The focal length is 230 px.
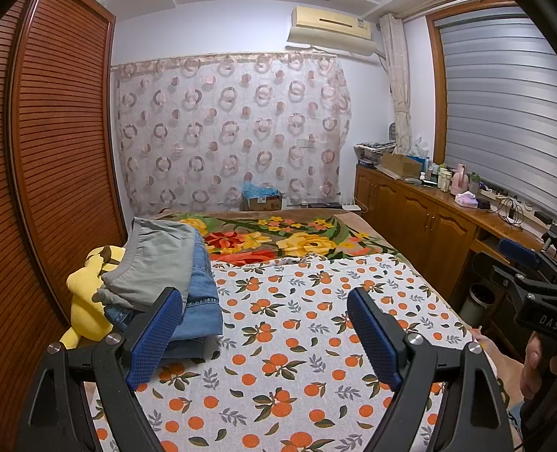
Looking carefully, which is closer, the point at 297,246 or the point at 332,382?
the point at 332,382

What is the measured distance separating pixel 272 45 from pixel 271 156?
113.6cm

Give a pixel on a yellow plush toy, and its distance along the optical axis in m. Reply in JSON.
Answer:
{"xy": [87, 297], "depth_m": 0.489}

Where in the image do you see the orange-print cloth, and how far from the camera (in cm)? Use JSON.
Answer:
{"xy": [289, 354], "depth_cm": 33.8}

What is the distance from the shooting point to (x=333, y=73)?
1937 millimetres

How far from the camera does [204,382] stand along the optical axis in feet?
0.914

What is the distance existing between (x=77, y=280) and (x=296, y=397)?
67.7cm

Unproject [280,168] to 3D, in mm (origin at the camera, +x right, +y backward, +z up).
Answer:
(19, -2235, 554)

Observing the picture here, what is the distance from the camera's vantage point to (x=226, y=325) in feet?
1.280

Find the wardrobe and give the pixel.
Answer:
[42,164]

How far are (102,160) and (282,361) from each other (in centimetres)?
127.5

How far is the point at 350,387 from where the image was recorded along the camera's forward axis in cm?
27.6

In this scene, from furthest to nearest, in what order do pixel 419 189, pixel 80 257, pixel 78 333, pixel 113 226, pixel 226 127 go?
pixel 226 127 > pixel 419 189 > pixel 113 226 > pixel 80 257 > pixel 78 333

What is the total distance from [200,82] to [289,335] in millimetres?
2181

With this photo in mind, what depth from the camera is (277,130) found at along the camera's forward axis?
2099 mm

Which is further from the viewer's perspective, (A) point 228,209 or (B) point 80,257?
(A) point 228,209

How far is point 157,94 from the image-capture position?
1730mm

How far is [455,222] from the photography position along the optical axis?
3.899ft

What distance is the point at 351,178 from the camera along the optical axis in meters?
2.413

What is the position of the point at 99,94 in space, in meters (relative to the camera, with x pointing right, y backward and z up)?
(-0.934, -0.826, 0.713)
